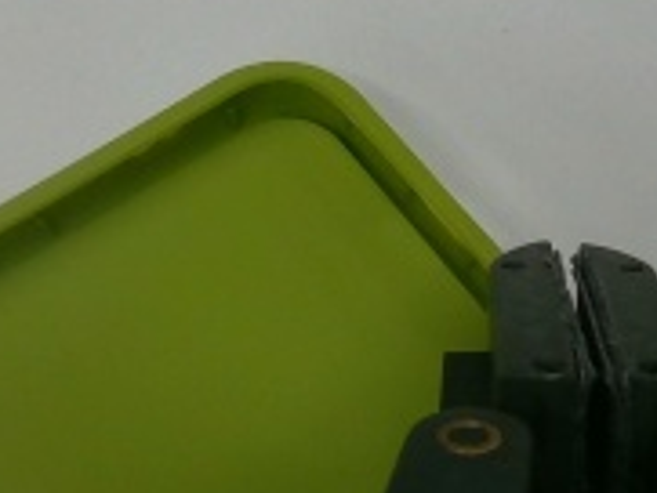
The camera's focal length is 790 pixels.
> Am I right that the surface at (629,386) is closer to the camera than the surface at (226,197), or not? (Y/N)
Y
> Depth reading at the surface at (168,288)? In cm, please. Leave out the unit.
13
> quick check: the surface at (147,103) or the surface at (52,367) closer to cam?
surface at (52,367)
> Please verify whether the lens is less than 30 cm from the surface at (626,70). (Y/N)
Y
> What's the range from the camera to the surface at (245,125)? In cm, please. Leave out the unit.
14
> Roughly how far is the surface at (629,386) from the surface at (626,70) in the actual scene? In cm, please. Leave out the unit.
9
